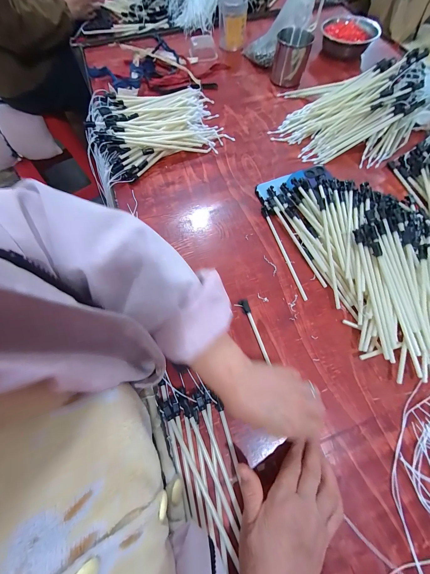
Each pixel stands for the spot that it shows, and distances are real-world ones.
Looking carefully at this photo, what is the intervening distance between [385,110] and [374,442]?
0.647m

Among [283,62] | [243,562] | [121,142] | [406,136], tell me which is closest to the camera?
[243,562]

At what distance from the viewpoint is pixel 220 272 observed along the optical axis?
38.3cm

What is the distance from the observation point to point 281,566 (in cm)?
19.7

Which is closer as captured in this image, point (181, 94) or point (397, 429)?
point (397, 429)

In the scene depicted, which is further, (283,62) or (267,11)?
(267,11)

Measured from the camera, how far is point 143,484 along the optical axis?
0.182 m

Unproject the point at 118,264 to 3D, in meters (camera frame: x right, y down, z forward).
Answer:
(-0.086, -0.020, 0.193)

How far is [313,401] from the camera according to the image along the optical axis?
260 millimetres

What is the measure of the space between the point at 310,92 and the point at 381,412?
754 millimetres

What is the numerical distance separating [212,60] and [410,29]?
1.200 meters

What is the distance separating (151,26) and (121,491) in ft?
3.961

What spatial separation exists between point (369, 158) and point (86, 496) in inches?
27.91

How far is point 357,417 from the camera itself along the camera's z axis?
299mm

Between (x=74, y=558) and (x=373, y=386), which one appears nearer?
(x=74, y=558)

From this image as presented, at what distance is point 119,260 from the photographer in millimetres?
194

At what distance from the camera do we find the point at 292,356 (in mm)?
330

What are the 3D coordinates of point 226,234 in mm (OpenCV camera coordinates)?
(22, -102, 417)

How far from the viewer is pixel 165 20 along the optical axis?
0.731 meters

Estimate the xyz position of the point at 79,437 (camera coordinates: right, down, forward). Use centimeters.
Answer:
(-9.2, 10.2, 14.6)

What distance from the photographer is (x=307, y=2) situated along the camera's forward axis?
2.060 feet

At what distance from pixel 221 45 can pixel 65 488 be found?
3.557 ft

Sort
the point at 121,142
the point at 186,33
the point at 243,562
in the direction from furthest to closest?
the point at 186,33 → the point at 121,142 → the point at 243,562
